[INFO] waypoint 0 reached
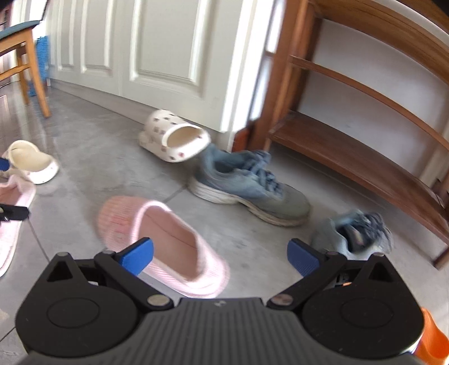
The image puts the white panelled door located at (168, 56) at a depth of 40.6 cm.
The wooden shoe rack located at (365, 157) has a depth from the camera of 48.1 cm.
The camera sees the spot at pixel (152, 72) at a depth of 45.7 cm.
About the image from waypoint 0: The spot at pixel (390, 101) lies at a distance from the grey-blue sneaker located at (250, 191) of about 32.5 cm.
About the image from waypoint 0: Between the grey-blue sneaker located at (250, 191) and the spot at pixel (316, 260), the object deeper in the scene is the grey-blue sneaker located at (250, 191).
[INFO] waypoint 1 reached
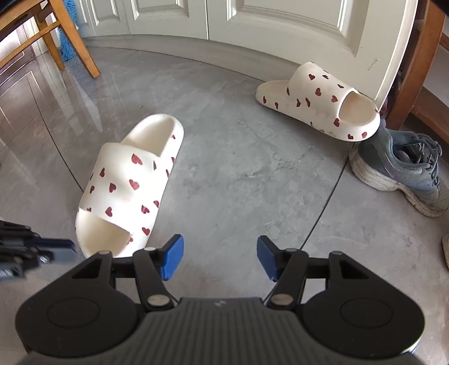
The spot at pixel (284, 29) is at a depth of 29.1 cm.
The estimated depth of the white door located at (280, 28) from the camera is 29.3 cm.
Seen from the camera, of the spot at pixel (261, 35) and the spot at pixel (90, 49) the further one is the spot at pixel (90, 49).
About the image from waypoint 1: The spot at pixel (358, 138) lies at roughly 23.0 cm from the camera.
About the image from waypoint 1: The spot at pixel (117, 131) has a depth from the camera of 36.0 cm.
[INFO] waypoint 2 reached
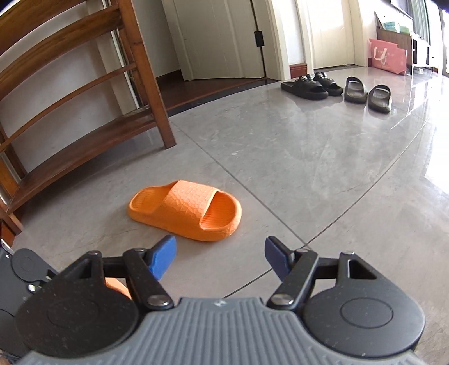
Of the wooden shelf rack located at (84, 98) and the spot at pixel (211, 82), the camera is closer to the wooden shelf rack located at (84, 98).
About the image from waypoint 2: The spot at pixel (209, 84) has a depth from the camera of 118.2 cm.
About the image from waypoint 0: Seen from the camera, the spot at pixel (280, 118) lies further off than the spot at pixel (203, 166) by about 17.4 cm.
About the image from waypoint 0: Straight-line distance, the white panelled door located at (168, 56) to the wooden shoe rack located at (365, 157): 57.2 cm.
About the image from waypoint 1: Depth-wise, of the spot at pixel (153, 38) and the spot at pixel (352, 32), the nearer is the spot at pixel (352, 32).
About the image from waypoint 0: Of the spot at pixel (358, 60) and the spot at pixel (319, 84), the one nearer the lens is the spot at pixel (358, 60).
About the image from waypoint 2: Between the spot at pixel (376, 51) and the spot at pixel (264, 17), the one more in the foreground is the spot at pixel (264, 17).
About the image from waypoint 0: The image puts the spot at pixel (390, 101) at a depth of 27.2 cm.
